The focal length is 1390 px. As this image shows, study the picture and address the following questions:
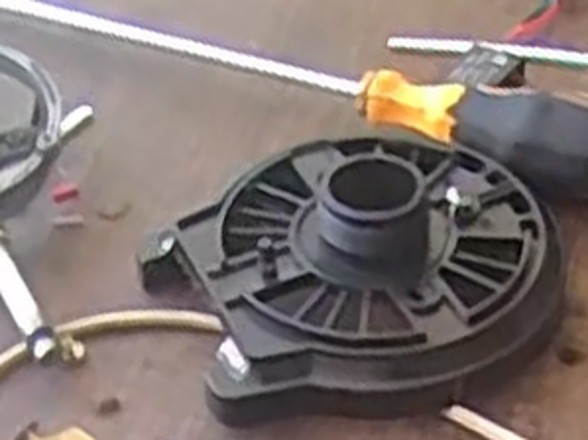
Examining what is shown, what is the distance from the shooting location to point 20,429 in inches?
16.42

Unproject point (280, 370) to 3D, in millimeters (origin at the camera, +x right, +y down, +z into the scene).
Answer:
(-4, 44, 409)

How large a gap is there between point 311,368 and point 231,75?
0.171m

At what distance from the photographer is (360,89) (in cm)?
51.5

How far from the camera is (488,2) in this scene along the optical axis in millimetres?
582

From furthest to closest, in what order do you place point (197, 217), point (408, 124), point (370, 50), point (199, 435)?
point (370, 50), point (408, 124), point (197, 217), point (199, 435)

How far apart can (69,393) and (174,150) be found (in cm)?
12.8

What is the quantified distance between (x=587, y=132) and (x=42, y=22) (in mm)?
239

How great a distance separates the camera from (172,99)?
0.549 metres

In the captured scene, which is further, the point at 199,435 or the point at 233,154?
the point at 233,154

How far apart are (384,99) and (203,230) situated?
92 mm

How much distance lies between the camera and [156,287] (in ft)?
1.500

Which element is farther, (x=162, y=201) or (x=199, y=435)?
(x=162, y=201)

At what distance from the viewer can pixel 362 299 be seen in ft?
1.404

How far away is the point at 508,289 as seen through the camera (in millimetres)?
419

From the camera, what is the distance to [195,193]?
49.9 cm

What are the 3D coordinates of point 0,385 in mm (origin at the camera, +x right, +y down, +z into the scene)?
(-89, 51, 427)

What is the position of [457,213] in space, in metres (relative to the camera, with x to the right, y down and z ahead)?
(0.053, -0.002, 0.453)

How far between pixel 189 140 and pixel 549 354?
0.169 metres

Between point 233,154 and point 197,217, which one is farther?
point 233,154

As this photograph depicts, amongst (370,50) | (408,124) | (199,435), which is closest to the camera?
(199,435)

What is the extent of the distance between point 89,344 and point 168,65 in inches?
5.93

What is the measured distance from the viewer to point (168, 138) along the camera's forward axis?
1.741 ft
